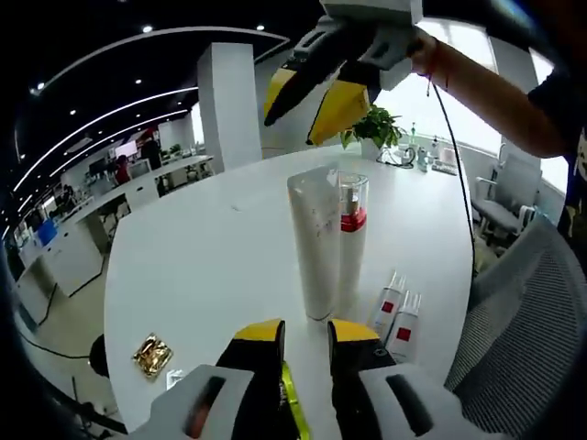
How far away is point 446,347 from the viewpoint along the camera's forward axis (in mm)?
158

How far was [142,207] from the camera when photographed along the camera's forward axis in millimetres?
725

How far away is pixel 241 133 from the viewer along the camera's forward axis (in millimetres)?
2506

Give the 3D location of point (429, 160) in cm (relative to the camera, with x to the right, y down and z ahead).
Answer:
(83.3, -46.5, 101.1)

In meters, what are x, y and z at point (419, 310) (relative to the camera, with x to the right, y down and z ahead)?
(0.162, 0.109, 0.217)

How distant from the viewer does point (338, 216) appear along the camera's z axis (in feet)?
0.534

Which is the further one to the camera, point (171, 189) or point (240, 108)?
point (171, 189)

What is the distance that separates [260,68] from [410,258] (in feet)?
13.356

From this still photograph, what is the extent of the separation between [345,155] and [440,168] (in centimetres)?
61.5

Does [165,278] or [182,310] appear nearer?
[182,310]

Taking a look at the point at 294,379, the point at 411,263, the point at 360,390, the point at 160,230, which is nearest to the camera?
the point at 360,390

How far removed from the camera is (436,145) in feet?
3.755

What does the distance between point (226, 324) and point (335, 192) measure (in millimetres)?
220

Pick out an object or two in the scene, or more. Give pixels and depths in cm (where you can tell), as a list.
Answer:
- potted plant (371,124): 92.8 cm
- gold foil packet (153,357)
- round white table (202,266): 33.9 cm
- clear-capped bottle (353,220)
- grey mesh chair (523,321)
- white pillar (225,105): 213.2 cm

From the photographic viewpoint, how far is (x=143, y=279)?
305mm

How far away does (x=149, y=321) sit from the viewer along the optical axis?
21.8 cm

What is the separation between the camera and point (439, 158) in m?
1.084

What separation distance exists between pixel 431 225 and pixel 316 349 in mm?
389
